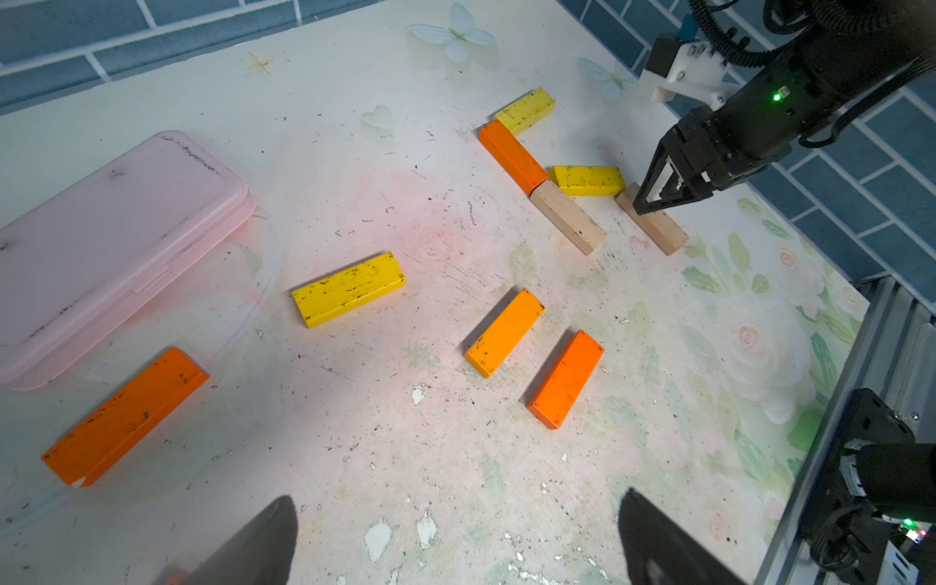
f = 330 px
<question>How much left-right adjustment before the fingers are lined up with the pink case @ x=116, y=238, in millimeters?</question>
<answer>244 mm to the left</answer>
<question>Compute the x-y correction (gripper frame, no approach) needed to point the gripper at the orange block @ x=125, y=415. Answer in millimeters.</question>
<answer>220 mm to the left and 66 mm down</answer>
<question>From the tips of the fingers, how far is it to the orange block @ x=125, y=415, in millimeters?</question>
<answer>about 252 mm</answer>
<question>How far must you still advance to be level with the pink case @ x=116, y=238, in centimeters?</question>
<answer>about 17.0 cm</answer>
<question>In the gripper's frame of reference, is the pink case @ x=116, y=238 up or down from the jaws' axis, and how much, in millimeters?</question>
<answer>26 mm up</answer>
